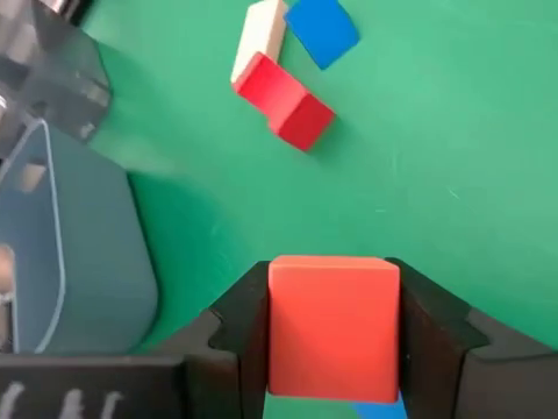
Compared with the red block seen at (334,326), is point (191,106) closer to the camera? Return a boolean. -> False
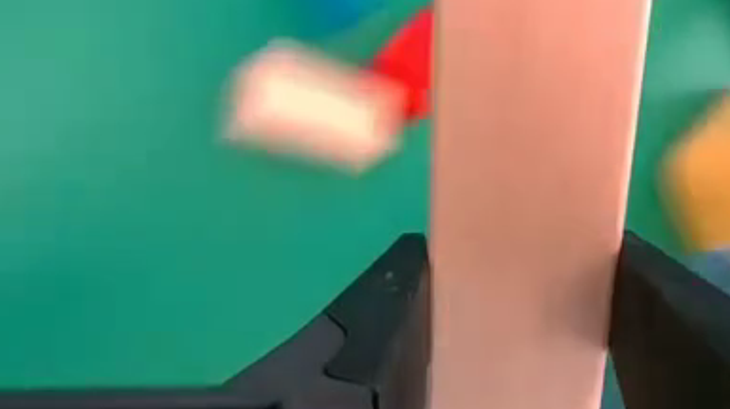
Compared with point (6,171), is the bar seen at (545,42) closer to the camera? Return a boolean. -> True
